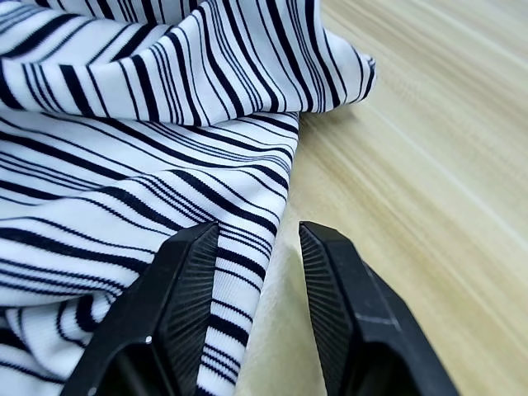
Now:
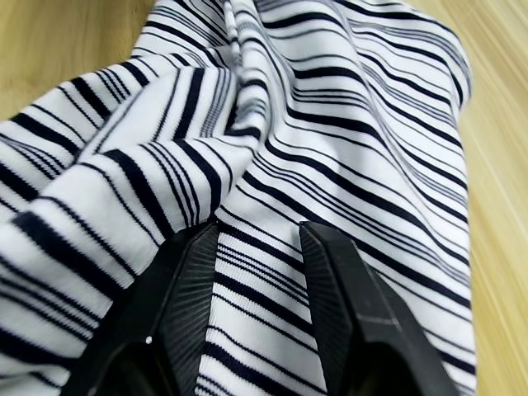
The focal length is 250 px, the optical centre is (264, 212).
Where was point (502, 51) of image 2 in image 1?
[371, 17]
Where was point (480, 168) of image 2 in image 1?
[386, 138]
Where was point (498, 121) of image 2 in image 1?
[388, 84]
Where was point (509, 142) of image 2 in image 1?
[406, 100]
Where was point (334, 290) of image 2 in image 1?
on the gripper
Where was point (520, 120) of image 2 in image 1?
[409, 74]
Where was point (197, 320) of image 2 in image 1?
on the gripper
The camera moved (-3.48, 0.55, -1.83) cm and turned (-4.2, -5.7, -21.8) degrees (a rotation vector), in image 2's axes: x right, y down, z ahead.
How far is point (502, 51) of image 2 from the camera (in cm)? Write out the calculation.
Match in image 1: (371, 17)
Lens distortion: too large to triangulate
Depth by eye ≈ 21.7 cm
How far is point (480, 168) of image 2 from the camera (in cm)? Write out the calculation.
Match in image 1: (386, 138)
Lens distortion: small
Without the rotation = (386, 138) rotated by (4.2, 5.7, 21.8) degrees = (445, 173)
Shift in x = 445 - 480 = -35 px
Pixels from centre = 445 - 264 = 181 px
Depth = (focal length * move right - pixels from centre * move ahead) / shift = (250 * (-3.48) - 181 * (-1.83)) / (-35) = (-870 - (-331.23)) / (-35) = -538.77 / (-35) = 15.4 cm
